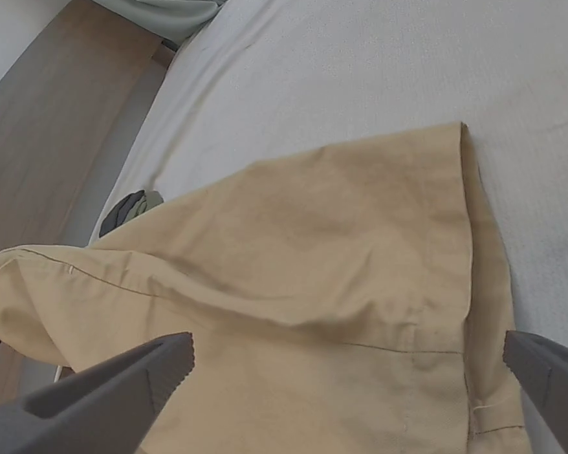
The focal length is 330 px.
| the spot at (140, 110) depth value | 45.5 inches |
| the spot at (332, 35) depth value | 12.4 inches |
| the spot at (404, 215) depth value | 5.5 inches |
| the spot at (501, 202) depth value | 5.1 inches |
